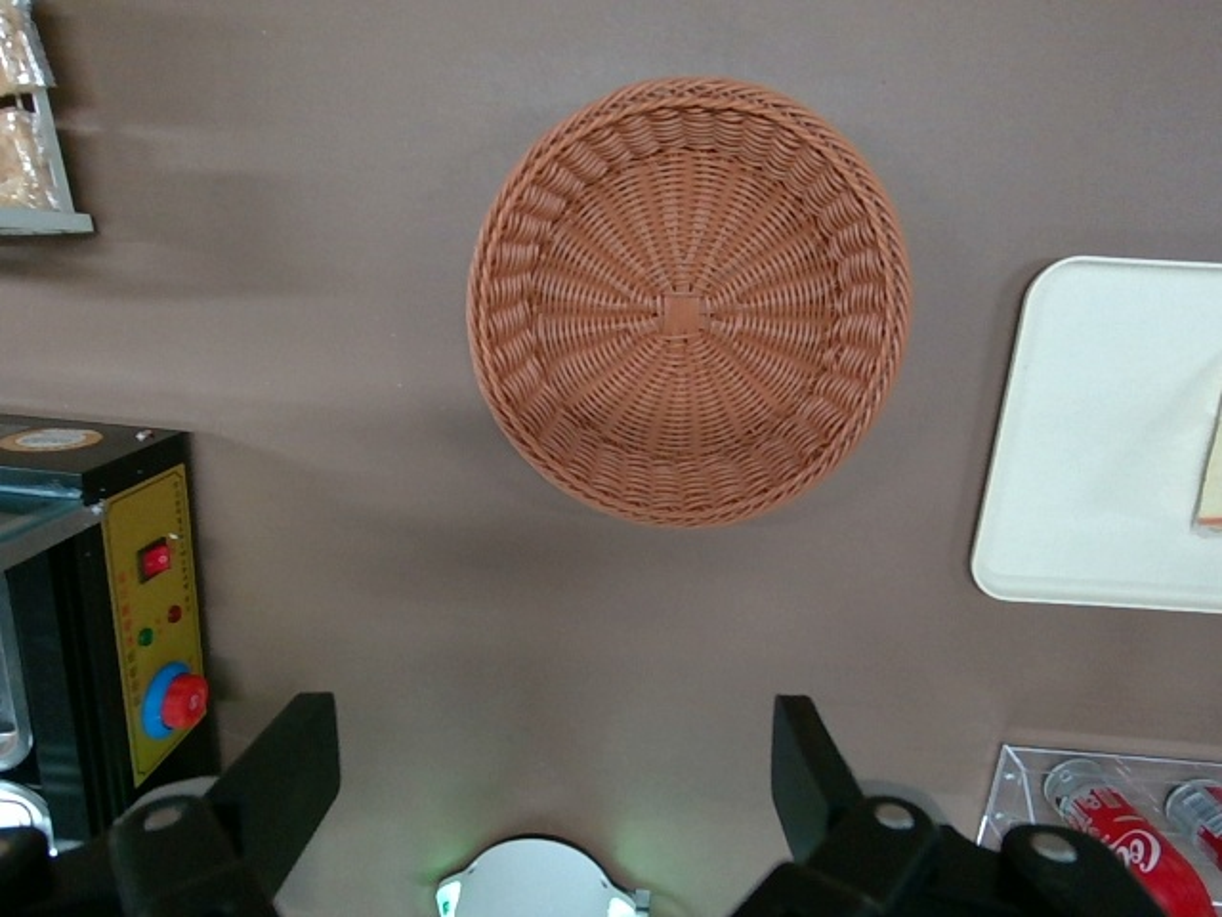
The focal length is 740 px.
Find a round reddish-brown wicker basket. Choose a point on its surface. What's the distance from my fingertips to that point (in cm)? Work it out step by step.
Where the fingertips would meet: pixel (561, 705), depth ≈ 16.3 cm
Round reddish-brown wicker basket: pixel (690, 304), depth ≈ 53.1 cm
Ahead = object depth - fingertip depth = 53.1 - 16.3 = 36.8 cm
Right of the fingertips ≈ 6.5 cm
Down from the fingertips ≈ -17.0 cm
Straight-line distance = √(ahead² + right² + down²) = √(36.8² + 6.5² + (-17.0)²) = 41.1 cm
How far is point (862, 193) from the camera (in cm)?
46.7
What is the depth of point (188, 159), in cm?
53.0
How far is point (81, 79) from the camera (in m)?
0.518
